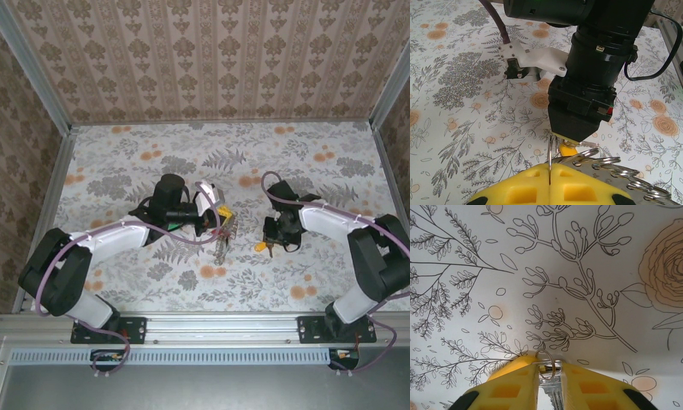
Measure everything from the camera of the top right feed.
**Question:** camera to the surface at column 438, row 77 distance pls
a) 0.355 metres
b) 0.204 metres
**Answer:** a) 0.355 metres

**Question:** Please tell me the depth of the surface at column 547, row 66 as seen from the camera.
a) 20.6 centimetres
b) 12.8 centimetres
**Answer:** a) 20.6 centimetres

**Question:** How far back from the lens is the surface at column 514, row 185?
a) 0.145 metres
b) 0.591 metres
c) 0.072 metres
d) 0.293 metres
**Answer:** c) 0.072 metres

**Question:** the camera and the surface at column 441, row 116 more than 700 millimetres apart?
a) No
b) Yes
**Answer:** a) No

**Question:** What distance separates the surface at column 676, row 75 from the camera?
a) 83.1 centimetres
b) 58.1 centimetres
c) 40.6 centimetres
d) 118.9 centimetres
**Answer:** c) 40.6 centimetres

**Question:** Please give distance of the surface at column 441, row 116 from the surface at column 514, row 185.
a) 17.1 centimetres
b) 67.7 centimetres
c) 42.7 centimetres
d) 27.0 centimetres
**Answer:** d) 27.0 centimetres

